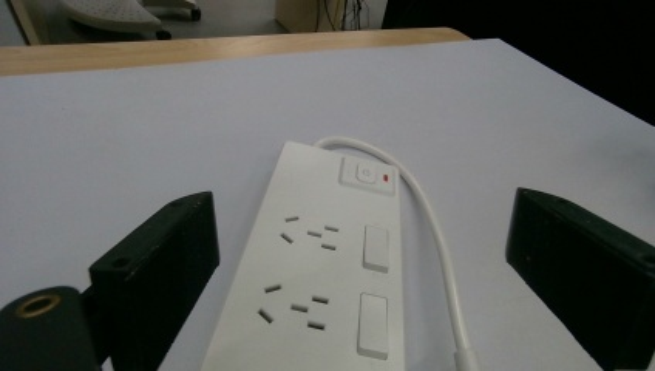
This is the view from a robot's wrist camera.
1. what's the real distance point (332, 235) to the master switch seen at (368, 175)
I'd say 5.7 centimeters.
2. does the power strip seen at (325, 271) exceed 40 centimeters in distance from the camera
Return a boolean.
False
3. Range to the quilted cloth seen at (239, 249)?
I don't see a quilted cloth.
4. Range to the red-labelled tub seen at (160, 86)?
I can't answer that: there isn't a red-labelled tub in the photo.
